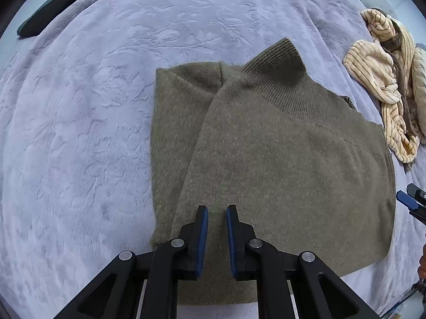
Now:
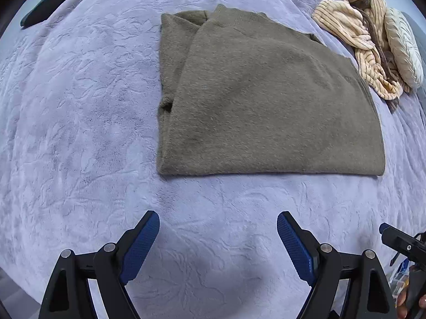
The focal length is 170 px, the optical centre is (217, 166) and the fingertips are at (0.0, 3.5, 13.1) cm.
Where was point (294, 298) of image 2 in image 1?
out of view
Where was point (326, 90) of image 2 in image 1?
[354, 187]
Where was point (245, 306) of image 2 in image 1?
out of view
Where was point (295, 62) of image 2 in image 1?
[331, 153]
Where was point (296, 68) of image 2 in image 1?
[330, 162]
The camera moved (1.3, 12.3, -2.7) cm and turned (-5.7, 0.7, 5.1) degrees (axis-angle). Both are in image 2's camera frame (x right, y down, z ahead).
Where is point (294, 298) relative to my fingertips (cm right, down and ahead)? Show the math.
Match in image 1: out of view, so can't triangulate
Estimated depth: about 16.7 cm
Right of the camera: about 10.7 cm
Down from the camera: about 18.6 cm
Offset = (right, down, depth) - fingertips = (10.7, 18.6, 16.7) - (0.0, 3.5, 13.1) = (10.7, 15.1, 3.6) cm
Between the fingers? no
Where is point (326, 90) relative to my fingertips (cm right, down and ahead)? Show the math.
Match in image 1: (354, 187)
Lens distortion: too large to triangulate
Estimated depth: about 21.1 cm
Right of the camera: about 17.3 cm
Down from the camera: about -12.2 cm
Offset = (right, down, depth) - fingertips = (17.3, -12.2, 21.1) - (0.0, 3.5, 13.1) = (17.3, -15.7, 8.0) cm
Between the fingers? no
